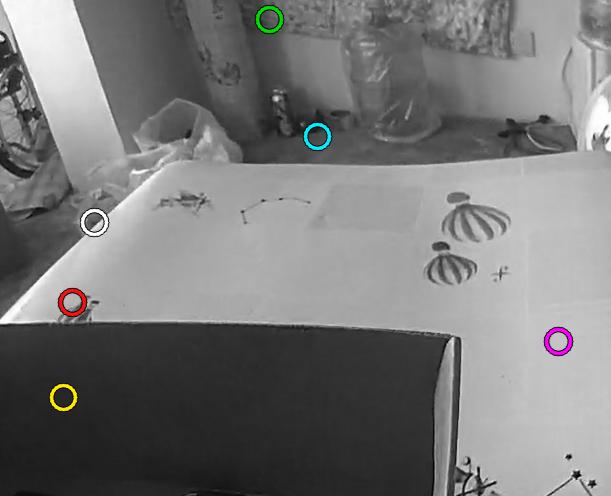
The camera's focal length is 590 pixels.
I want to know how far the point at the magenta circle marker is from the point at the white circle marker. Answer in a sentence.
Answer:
A straight line from the point at the magenta circle marker to the point at the white circle marker would be 61.6 in long.
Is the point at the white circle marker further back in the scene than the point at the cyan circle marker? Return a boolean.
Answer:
false
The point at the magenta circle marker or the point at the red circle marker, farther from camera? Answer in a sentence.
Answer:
Of the point at the magenta circle marker and the point at the red circle marker, the one sitting further away is the point at the red circle marker.
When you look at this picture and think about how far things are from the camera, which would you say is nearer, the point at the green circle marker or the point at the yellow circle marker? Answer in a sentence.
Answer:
The point at the green circle marker and the point at the yellow circle marker differ in depth, and the closer of them is the point at the yellow circle marker.
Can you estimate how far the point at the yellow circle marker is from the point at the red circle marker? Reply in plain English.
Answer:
Straight-line distance, the point at the red circle marker to the point at the yellow circle marker: 8.7 in.
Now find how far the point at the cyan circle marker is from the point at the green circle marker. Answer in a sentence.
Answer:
The segment joining the point at the green circle marker and the point at the cyan circle marker has a length of 18.4 in.
